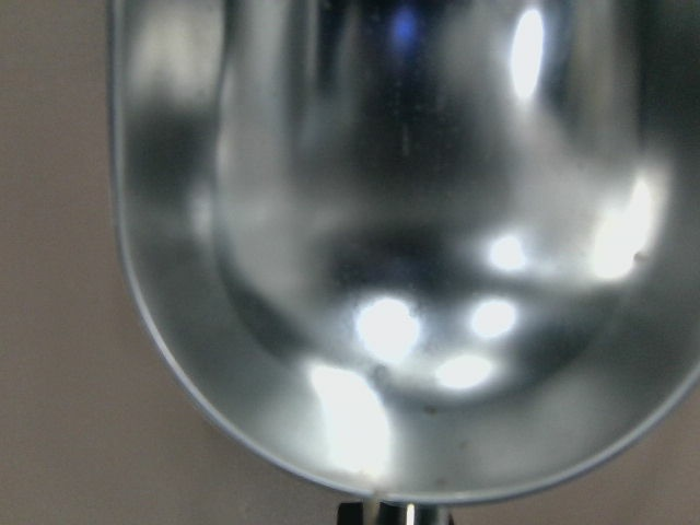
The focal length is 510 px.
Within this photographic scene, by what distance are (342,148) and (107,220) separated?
8.1 cm

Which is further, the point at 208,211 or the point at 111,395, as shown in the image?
the point at 111,395

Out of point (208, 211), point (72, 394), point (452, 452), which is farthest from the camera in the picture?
point (72, 394)

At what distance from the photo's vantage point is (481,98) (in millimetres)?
159

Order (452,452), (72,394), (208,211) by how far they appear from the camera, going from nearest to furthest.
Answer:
(452,452) → (208,211) → (72,394)

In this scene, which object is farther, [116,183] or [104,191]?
[104,191]

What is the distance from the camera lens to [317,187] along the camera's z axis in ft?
0.53

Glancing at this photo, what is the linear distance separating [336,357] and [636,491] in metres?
0.14

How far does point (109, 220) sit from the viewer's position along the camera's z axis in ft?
0.54

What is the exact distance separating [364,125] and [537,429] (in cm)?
10.2

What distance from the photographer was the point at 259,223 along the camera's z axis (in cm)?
15.9

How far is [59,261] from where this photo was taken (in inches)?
6.60

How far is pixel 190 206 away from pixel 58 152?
5.1 centimetres

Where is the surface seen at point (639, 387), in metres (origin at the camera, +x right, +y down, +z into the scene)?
(0.081, 0.036, 0.142)

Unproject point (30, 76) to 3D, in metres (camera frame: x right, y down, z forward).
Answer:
(-0.100, -0.057, 0.156)

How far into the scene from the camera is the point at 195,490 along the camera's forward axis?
0.610 feet

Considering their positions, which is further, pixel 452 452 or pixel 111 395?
pixel 111 395

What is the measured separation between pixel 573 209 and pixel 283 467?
11.9cm

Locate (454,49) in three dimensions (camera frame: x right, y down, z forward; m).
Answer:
(0.032, -0.065, 0.155)

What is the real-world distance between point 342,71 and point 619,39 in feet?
0.28

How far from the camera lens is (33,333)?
0.563 ft

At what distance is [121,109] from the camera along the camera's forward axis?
13.5 cm

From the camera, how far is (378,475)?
125 millimetres
